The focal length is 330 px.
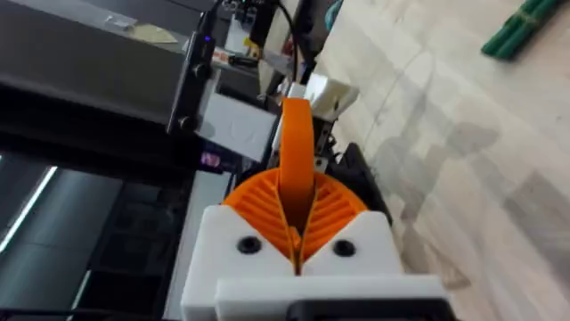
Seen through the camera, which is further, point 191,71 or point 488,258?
point 191,71

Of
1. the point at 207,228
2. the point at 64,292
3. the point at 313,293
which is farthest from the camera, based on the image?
the point at 64,292

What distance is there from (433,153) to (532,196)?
0.435 feet

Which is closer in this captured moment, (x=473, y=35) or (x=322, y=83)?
(x=322, y=83)

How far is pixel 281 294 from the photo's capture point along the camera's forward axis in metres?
0.105

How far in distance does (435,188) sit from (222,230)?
0.998 ft

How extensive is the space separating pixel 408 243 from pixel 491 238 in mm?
114

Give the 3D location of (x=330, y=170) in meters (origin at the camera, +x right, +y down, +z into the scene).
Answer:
(0.063, 0.024, 0.494)

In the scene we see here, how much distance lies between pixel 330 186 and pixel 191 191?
8.593ft

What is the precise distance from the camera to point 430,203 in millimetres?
377

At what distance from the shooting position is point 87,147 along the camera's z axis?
2.978 metres

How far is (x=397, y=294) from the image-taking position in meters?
0.105

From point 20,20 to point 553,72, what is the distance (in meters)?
3.692

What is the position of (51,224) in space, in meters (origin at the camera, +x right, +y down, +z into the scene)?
(-2.358, 0.684, 3.225)

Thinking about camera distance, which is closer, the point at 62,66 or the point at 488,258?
the point at 488,258

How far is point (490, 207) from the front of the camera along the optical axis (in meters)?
0.302

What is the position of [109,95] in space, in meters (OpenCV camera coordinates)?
(-1.775, -0.585, 3.210)

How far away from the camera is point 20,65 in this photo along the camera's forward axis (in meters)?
2.976

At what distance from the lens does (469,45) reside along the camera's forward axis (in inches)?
14.89

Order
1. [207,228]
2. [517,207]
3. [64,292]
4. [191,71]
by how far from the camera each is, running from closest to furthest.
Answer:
[207,228]
[517,207]
[191,71]
[64,292]

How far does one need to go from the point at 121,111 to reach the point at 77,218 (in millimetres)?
1185

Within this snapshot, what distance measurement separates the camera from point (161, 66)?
10.083 ft

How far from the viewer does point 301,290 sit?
0.350 ft
